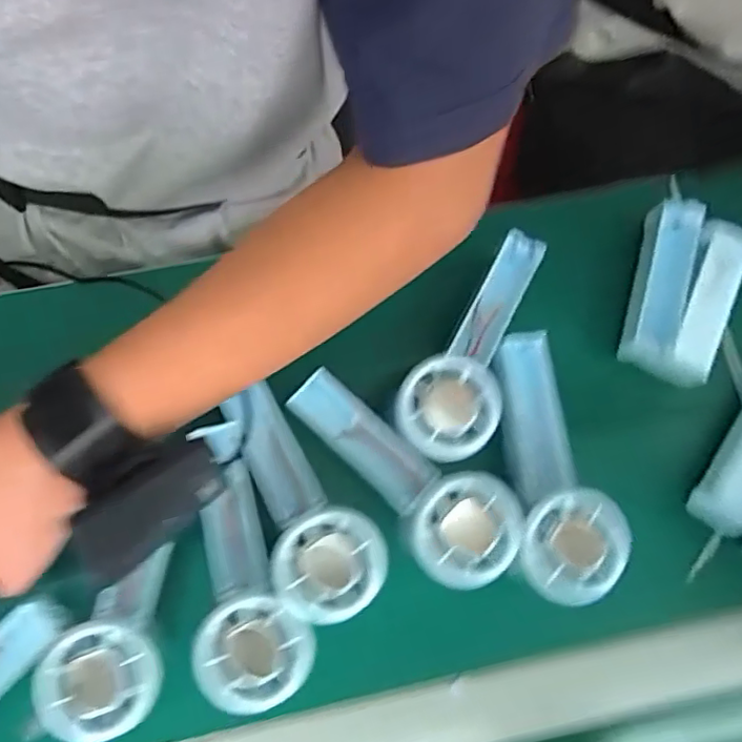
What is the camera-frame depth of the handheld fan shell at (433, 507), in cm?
36.2
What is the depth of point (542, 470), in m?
0.34
